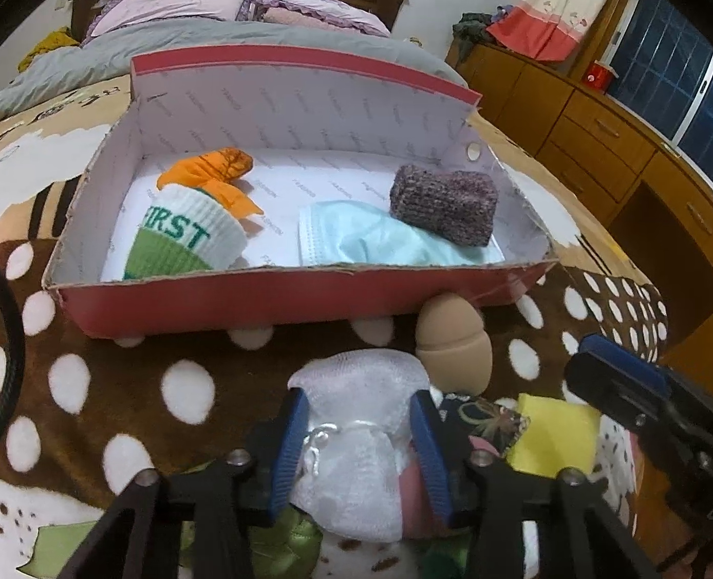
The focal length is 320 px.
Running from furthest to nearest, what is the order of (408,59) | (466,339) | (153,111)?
(408,59), (153,111), (466,339)

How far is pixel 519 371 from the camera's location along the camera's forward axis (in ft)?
0.568

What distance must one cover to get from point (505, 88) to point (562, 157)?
575 millimetres

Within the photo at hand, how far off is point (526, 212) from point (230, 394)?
0.221m

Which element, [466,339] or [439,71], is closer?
[466,339]

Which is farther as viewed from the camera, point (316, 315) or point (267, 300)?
point (316, 315)

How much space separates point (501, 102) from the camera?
1.426m

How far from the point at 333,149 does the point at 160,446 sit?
248 mm

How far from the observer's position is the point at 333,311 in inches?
5.85

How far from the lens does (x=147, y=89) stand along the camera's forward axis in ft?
0.492

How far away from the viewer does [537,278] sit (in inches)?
7.12

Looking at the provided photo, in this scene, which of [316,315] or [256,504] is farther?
[316,315]

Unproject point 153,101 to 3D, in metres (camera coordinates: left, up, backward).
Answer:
(0.144, 0.139, -0.161)

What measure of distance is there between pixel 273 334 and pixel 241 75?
0.179 meters

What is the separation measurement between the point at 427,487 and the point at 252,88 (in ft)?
0.818

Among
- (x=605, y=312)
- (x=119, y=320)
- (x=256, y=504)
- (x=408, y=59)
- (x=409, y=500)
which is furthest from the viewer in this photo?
(x=408, y=59)

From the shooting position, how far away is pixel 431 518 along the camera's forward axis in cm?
8.2

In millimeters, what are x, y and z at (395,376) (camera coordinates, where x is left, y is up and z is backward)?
(-14, -30, -107)

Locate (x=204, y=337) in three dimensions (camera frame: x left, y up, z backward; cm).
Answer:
(7.3, -2.2, -13.8)

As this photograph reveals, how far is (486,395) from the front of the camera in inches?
6.23

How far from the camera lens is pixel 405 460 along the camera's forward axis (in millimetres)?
100

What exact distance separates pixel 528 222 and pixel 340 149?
0.164 metres

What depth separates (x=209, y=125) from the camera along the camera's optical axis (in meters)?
0.198
